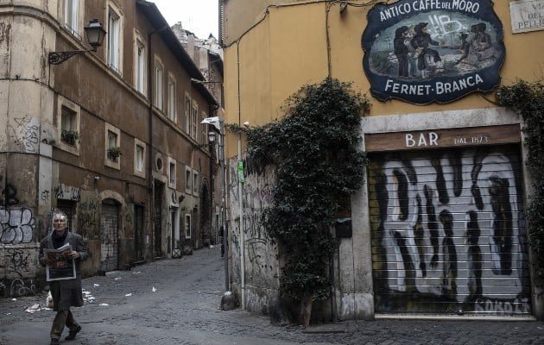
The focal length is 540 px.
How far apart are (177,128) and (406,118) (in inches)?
767

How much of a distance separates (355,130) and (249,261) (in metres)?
2.91

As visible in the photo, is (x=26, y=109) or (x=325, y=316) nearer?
(x=325, y=316)

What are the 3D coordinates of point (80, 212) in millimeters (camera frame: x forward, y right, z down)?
(15188, -5381, 1130)

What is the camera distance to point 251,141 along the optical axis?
885 centimetres

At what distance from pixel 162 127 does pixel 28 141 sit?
11.8 metres

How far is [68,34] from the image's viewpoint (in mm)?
14328

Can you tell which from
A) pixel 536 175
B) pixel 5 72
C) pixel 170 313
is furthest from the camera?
pixel 5 72

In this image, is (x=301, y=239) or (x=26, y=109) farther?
(x=26, y=109)

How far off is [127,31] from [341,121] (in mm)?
13631

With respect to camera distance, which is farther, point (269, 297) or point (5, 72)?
point (5, 72)

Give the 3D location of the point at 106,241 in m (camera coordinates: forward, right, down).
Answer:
(17.44, -5.34, 2.25)

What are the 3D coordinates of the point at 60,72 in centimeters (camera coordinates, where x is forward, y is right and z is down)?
(1382, -543, -255)

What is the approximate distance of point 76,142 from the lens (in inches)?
587

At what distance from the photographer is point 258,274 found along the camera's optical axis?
29.3ft

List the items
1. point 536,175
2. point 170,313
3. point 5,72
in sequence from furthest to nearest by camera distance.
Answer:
point 5,72
point 170,313
point 536,175

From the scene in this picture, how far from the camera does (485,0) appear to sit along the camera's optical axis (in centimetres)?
812

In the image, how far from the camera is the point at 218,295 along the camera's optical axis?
11492 millimetres

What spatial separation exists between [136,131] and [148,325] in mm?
13012

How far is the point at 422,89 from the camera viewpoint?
815 cm

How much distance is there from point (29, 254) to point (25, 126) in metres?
2.91

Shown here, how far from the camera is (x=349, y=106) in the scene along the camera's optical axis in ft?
26.7

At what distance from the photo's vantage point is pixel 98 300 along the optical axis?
11.4 metres
